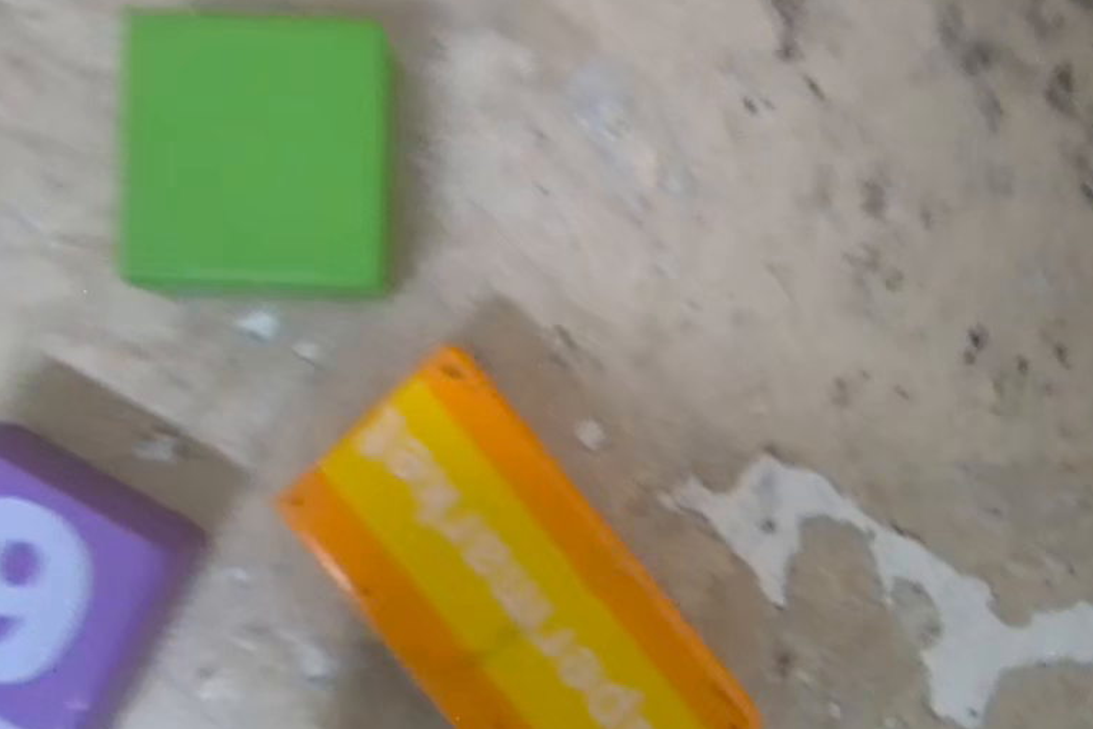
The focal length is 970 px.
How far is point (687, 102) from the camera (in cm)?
13.0
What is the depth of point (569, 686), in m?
0.113
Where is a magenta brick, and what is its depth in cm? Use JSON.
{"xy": [33, 568], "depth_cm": 11.0}
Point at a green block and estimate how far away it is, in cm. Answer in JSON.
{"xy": [252, 97], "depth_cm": 11.2}
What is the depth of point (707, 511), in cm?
13.0
